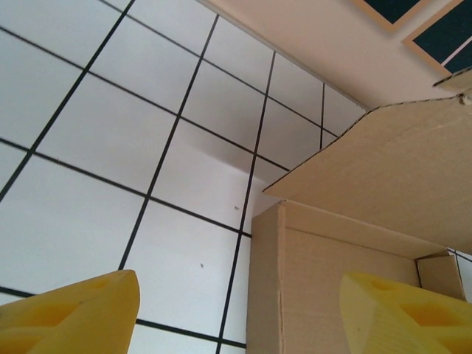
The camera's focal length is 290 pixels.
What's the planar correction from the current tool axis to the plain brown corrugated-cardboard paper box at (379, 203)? 0.13 meters right / 0.06 meters down
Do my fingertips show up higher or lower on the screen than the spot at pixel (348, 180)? Lower
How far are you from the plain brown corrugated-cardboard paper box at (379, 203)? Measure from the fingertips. Approximately 0.21 meters
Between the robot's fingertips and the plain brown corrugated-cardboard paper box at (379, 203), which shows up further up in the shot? The plain brown corrugated-cardboard paper box at (379, 203)
